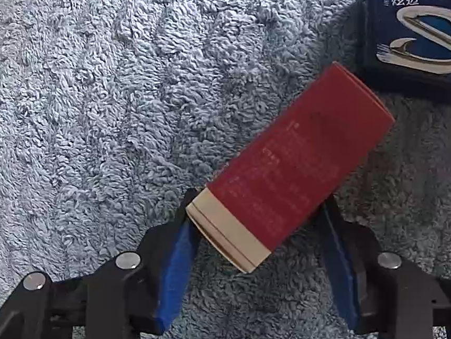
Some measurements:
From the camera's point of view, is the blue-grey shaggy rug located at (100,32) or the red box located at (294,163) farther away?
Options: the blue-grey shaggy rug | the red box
the blue-grey shaggy rug
